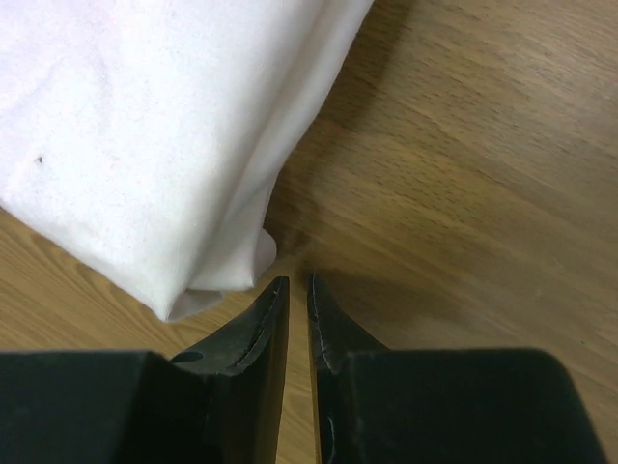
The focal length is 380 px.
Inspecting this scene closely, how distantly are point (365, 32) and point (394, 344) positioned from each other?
0.115 meters

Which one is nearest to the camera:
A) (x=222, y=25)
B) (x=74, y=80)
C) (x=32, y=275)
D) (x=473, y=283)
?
(x=222, y=25)

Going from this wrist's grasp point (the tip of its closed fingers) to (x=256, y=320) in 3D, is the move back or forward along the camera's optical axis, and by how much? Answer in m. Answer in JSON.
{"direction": "back", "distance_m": 0.053}

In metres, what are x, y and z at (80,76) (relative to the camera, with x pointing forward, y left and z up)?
(0.113, 0.069, 0.047)

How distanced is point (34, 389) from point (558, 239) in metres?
0.137

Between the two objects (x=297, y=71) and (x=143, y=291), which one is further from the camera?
(x=143, y=291)

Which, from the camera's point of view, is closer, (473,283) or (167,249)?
(167,249)

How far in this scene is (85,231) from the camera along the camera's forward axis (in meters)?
0.123

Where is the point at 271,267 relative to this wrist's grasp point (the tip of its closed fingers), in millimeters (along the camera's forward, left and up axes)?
(10, 11, 6)

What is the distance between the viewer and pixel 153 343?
201 mm

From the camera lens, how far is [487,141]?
11.7 centimetres

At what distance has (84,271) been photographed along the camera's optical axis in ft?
0.647

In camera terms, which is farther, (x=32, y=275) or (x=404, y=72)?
(x=32, y=275)

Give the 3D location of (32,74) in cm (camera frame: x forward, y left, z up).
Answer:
(11.7, 8.6, 4.9)

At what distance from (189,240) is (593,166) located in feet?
0.393

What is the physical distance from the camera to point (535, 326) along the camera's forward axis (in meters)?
0.134

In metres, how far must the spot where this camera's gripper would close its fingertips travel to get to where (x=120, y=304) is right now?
0.108

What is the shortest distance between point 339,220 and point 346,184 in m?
0.014

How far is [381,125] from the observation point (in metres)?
0.125

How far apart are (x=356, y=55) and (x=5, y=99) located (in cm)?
11.4

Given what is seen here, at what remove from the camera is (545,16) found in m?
0.102

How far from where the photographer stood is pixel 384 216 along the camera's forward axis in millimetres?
137

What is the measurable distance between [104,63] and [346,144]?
0.077 meters

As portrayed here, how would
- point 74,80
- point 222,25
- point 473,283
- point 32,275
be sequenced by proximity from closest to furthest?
point 222,25 < point 74,80 < point 473,283 < point 32,275

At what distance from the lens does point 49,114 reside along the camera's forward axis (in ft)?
0.390

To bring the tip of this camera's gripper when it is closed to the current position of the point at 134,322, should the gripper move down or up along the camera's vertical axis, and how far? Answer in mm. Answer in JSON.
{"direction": "down", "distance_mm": 27}

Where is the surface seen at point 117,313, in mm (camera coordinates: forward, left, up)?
(201, 103, -42)
